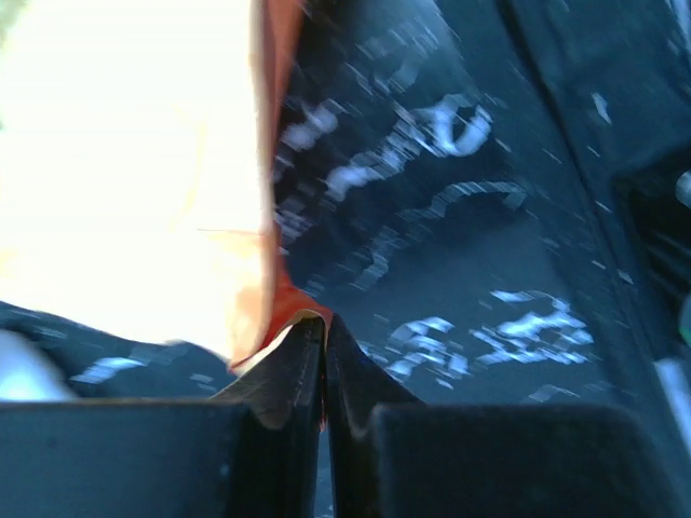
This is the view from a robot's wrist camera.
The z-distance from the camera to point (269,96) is 9 in.
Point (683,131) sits 10 in from the camera.
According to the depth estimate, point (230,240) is 10 in from the camera.
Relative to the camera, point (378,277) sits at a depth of 11 in.
